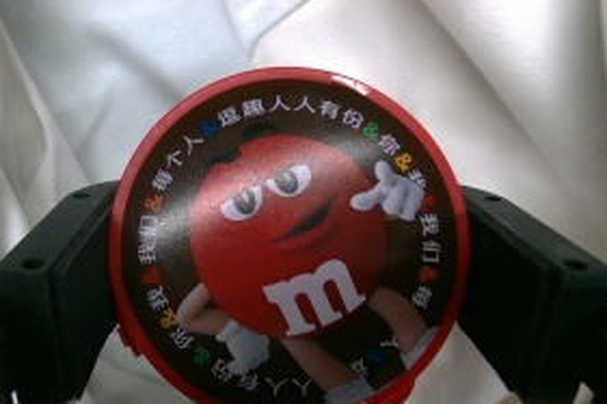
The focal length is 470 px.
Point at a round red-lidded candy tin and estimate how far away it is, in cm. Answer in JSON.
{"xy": [290, 251], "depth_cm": 7.3}
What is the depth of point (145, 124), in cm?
16.8
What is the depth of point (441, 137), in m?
0.16
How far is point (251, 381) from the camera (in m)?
0.07
